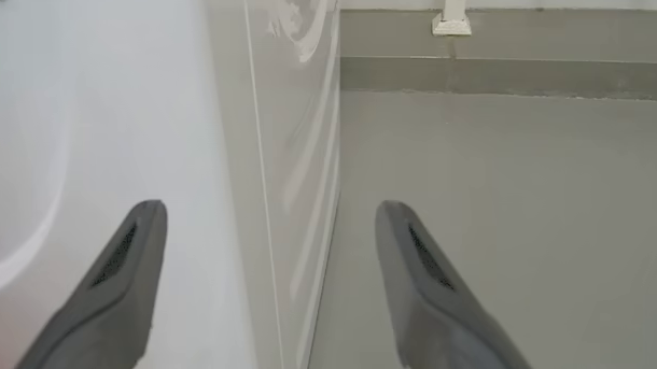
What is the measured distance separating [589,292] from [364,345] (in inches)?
10.99

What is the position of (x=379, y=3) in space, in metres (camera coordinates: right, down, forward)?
(0.112, -0.412, 1.222)

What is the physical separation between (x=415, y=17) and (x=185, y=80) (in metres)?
1.075

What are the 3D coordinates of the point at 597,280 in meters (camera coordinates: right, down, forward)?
(0.318, 0.115, 0.682)

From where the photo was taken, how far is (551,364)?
0.586m

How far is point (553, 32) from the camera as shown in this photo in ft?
3.678

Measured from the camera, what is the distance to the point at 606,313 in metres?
0.641

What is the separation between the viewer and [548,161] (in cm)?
88.8

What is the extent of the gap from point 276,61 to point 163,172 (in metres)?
0.109

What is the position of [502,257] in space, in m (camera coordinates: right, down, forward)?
(0.218, 0.094, 0.715)

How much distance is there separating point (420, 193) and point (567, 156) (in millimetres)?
258

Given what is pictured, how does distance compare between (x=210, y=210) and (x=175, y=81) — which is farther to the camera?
(x=210, y=210)

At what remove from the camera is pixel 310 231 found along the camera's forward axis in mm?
508

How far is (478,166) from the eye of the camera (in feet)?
2.891

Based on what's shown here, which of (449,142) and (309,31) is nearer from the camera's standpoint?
(309,31)

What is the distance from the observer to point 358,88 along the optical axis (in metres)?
1.100

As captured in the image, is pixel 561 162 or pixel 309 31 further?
pixel 561 162

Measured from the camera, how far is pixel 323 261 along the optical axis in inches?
25.86

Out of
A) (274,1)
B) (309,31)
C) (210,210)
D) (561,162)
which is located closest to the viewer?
(210,210)

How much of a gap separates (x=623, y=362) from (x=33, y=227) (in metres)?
0.583

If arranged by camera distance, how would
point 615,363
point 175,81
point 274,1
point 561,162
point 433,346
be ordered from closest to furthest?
point 433,346, point 175,81, point 274,1, point 615,363, point 561,162

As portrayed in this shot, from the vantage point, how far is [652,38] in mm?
1083

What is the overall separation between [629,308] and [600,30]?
67.8 cm
